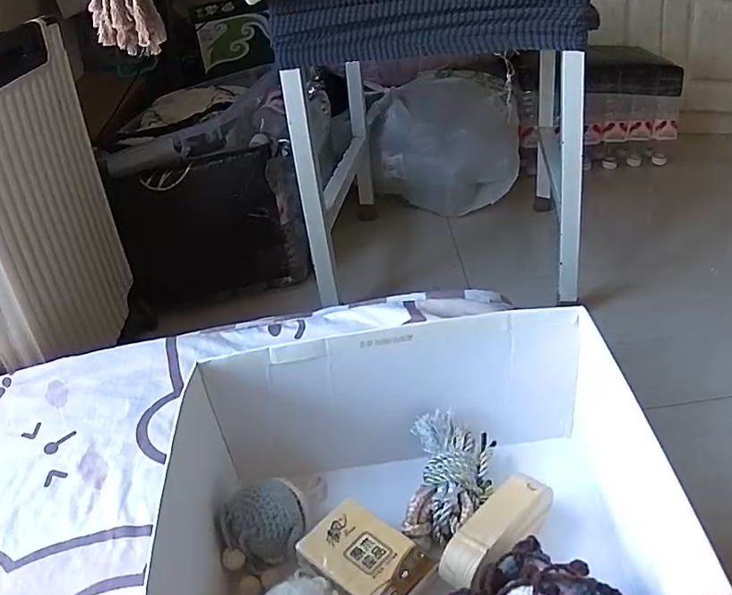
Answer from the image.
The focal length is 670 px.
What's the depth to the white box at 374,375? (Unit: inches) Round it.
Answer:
17 in
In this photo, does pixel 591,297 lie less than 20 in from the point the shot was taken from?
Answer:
no
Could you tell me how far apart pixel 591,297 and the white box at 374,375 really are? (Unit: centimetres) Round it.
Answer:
59 cm
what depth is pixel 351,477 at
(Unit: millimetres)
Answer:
473 mm
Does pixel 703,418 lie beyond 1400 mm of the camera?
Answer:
no
